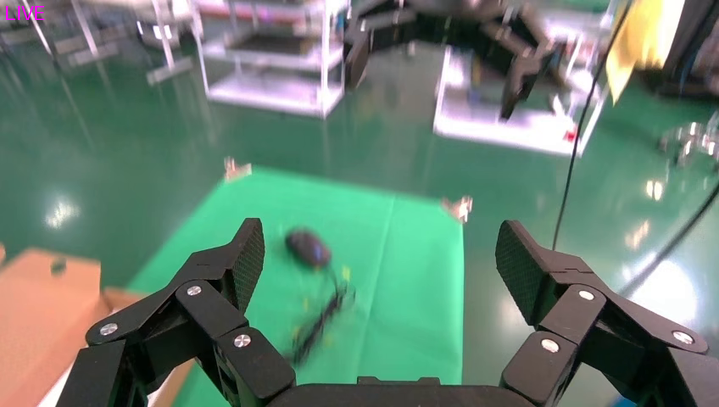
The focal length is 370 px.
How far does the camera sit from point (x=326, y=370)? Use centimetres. Roughly 53.6 cm
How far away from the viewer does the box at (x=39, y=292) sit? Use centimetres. Roughly 57.3 cm
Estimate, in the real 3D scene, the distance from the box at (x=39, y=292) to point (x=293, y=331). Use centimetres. Roughly 40.3 cm
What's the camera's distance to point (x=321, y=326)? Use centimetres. Roughly 58.8 cm
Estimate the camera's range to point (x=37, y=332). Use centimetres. Roughly 52.2 cm
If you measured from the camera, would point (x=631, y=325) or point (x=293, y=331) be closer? Point (x=631, y=325)
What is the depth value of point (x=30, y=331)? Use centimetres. Roughly 52.3 cm
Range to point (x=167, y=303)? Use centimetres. Roughly 10.4 cm
